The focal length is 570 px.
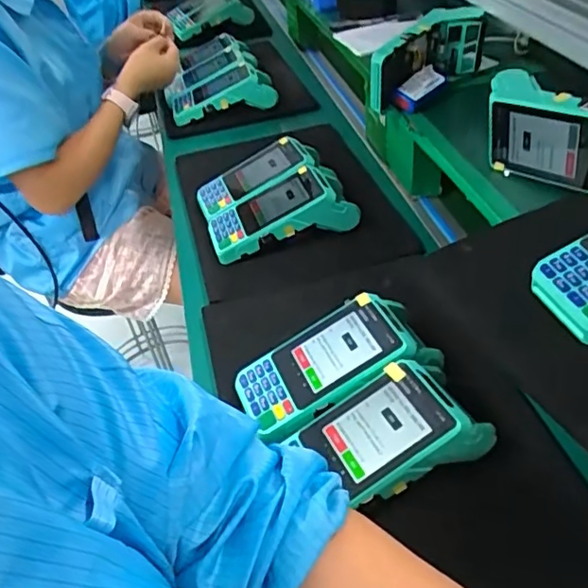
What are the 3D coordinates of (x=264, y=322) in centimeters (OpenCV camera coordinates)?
(-3.1, 3.0, 59.9)

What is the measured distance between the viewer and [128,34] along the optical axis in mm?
959

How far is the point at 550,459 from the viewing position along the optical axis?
421 mm

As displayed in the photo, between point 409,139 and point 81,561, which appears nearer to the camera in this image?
point 81,561

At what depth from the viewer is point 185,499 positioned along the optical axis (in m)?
0.279

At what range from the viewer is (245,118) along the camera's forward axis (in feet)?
2.992

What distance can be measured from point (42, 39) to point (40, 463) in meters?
0.810

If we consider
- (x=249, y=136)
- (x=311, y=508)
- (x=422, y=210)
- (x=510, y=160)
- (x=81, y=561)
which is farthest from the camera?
(x=249, y=136)

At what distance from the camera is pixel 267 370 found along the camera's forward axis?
1.646 ft

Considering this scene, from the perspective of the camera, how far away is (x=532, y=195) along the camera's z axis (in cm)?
53.5

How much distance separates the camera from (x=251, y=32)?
3.884 feet

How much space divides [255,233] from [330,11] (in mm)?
496

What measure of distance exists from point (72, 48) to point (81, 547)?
0.883 metres

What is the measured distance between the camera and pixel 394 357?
45.2 centimetres

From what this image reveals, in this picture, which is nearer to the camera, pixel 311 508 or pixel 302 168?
pixel 311 508

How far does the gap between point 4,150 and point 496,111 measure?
61.9 cm

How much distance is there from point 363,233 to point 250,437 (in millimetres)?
397

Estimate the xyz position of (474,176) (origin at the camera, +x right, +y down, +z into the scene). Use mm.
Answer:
(184, -120, 581)

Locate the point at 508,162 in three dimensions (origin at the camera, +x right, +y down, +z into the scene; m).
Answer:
(0.208, -0.128, 0.553)

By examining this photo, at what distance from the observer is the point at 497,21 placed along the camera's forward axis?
688mm

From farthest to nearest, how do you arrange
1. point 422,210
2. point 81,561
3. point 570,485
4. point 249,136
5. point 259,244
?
point 249,136, point 422,210, point 259,244, point 570,485, point 81,561

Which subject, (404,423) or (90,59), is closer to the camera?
(404,423)

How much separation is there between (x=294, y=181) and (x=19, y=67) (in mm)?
408
